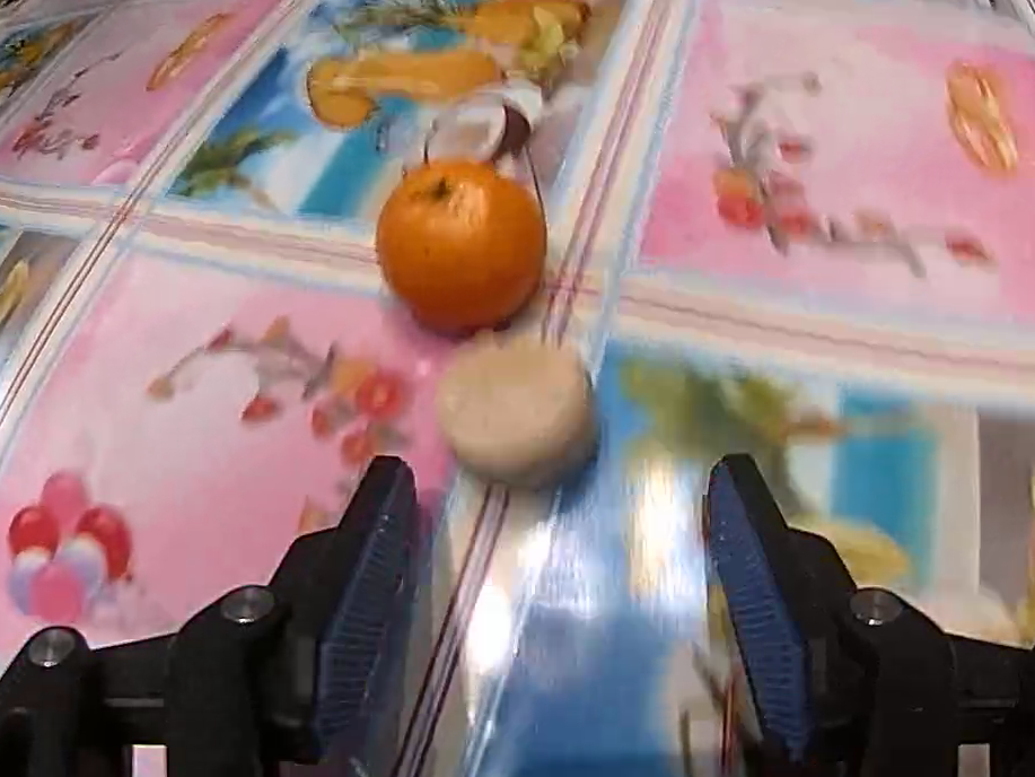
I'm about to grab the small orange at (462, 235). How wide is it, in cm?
Approximately 3.6 cm.
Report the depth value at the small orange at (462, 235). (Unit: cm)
Approximately 13.3 cm.
